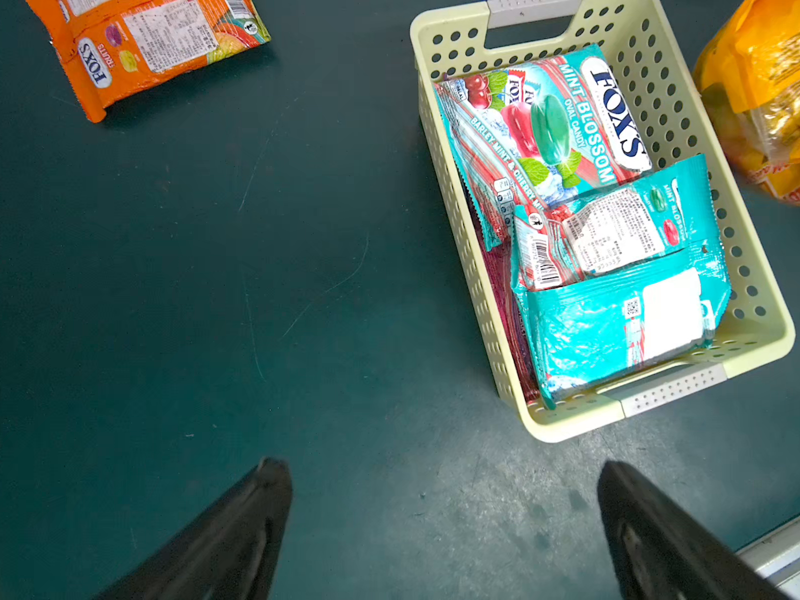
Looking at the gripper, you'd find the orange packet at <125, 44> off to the left in this shot.
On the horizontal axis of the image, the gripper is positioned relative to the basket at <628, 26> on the left.
